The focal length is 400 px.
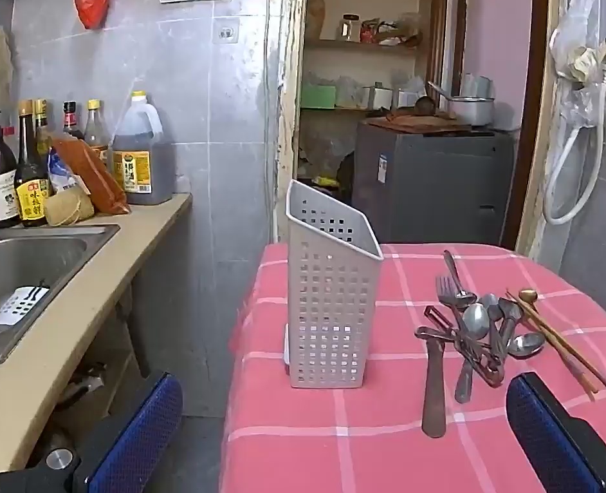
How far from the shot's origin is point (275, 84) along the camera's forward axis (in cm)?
84.3

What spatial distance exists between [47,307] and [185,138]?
0.548 metres

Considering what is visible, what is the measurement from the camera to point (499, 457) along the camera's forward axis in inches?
9.94

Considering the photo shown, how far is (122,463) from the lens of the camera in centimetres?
7.1

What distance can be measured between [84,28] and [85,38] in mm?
29

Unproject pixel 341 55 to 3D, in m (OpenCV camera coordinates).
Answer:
(0.194, -1.075, 2.049)

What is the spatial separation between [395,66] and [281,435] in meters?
2.213

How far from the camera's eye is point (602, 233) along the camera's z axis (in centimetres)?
83.5

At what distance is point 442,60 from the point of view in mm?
1898

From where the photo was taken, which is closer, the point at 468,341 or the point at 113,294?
the point at 468,341

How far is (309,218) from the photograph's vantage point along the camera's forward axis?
40.1 centimetres

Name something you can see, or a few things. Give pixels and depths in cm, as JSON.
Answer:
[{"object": "white perforated utensil holder", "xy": [329, 290], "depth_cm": 31.1}, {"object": "open doorway", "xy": [416, 71], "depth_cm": 207.7}, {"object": "pink checked tablecloth", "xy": [384, 490], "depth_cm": 23.7}]

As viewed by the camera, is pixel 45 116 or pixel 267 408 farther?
pixel 45 116

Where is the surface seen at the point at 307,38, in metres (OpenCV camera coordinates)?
(-0.001, -1.112, 1.928)

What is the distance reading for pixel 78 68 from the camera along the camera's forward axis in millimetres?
785

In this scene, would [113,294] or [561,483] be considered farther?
[113,294]

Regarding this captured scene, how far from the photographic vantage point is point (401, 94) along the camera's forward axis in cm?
196.7

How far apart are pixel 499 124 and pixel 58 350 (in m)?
1.625
